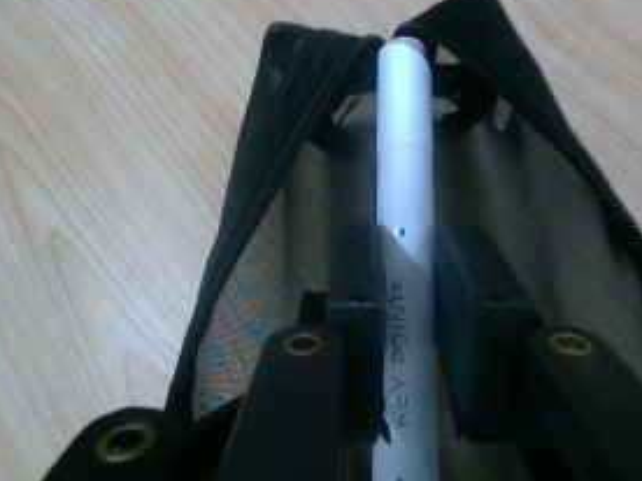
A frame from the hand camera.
[INFO] true distance the open black pencil case @ [250, 149] to the white marker pen @ [405, 184]: 37 mm
[INFO] measured depth of the spot at pixel [410, 465]: 90 mm
[INFO] estimated 3D distance, the spot at pixel [533, 284] to the spot at pixel [410, 465]: 92 mm
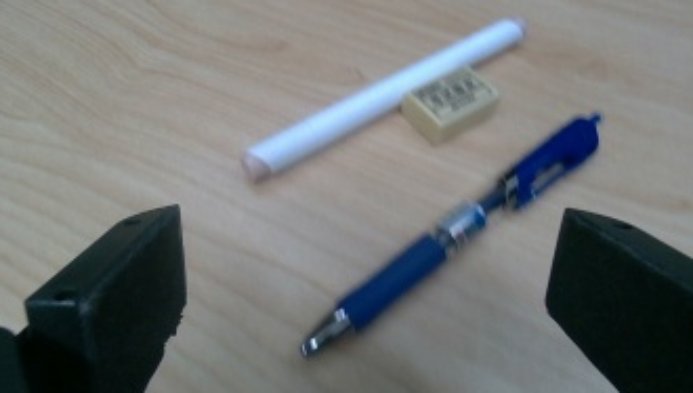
[INFO] true distance the blue pen @ [448, 240] to the small cream eraser @ [450, 99]: 62 mm
[INFO] measured depth of the spot at pixel [26, 34]: 213 mm
[INFO] estimated 3D distance, the white pen @ [381, 97] to the spot at pixel [7, 267]: 147 mm
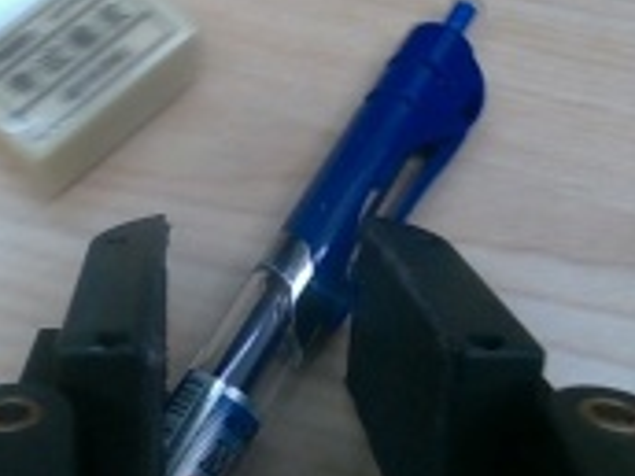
[INFO] true distance the blue pen @ [326, 271] to the small cream eraser @ [75, 71]: 48 mm
[INFO] measured depth of the spot at pixel [278, 337]: 93 mm
[INFO] estimated 3D distance, the spot at pixel [518, 389] to the spot at pixel [478, 38]: 83 mm
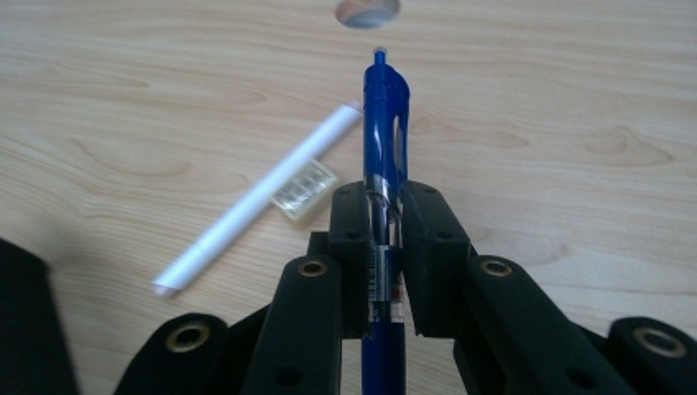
[INFO] true distance the blue pen @ [383, 124] to the white pen @ [263, 198]: 94 mm
[INFO] measured depth of the blue pen @ [383, 124]: 117 mm
[INFO] estimated 3D distance, the spot at pixel [625, 213] to the spot at pixel [50, 190]: 324 mm
